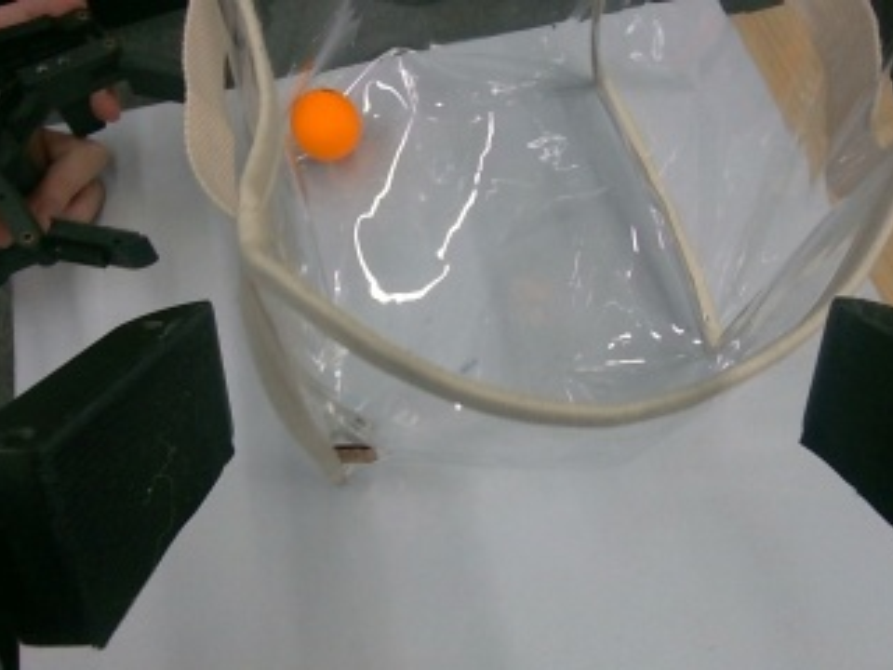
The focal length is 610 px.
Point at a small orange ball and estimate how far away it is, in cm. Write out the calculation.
Location: (325, 115)
Edge pixels: (326, 90), (326, 160)
Span in pixels = 160 - 90 = 70 px
Real span: about 3.9 cm
Depth = focal length * real span / span in pixels = 610 * 3.9 / 70 = 34.0 cm
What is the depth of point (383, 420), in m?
0.329
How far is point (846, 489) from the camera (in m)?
0.316
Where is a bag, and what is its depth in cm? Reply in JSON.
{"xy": [598, 216], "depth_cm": 36.8}
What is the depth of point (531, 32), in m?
0.416
